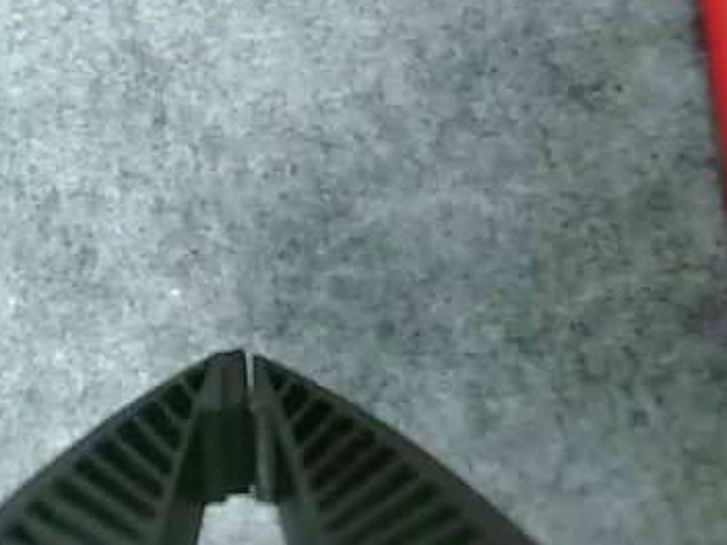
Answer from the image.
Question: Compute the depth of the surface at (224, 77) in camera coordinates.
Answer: The camera is separated from the surface at (224, 77) by 15.2 cm.

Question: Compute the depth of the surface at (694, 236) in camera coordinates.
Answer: The camera is separated from the surface at (694, 236) by 15.1 cm.

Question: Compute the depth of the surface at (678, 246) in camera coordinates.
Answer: The camera is separated from the surface at (678, 246) by 15.1 cm.

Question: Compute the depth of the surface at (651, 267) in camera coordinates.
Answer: The camera is separated from the surface at (651, 267) by 15.1 cm.

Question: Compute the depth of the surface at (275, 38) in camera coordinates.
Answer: The camera is separated from the surface at (275, 38) by 15.2 cm.

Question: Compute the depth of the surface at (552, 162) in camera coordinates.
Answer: The camera is separated from the surface at (552, 162) by 15.1 cm.

